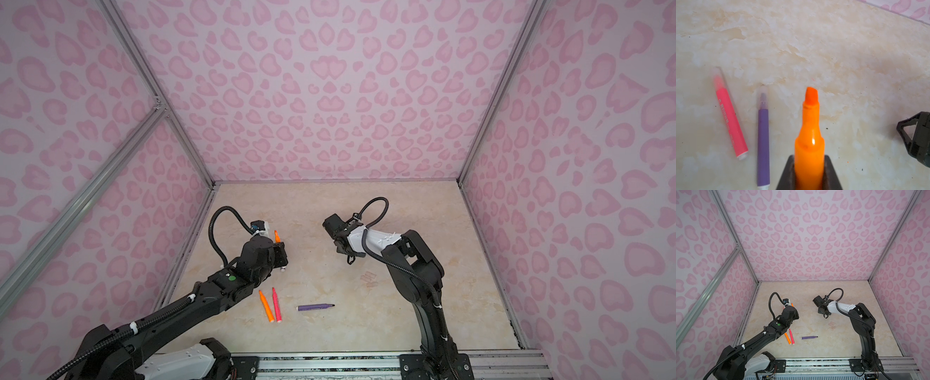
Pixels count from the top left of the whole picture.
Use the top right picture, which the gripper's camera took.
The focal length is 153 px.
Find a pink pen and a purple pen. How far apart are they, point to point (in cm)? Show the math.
Pink pen: at (729, 122), depth ≈ 21.1 cm
Purple pen: at (763, 141), depth ≈ 21.4 cm
Difference across the image ≈ 5.3 cm
Depth difference = 21.4 - 21.1 = 0.3 cm
Distance = √(difference across the image² + depth difference²) = √(5.3² + 0.3²) = 5.3 cm
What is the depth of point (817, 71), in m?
0.306
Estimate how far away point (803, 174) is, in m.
0.069
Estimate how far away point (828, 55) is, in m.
0.333
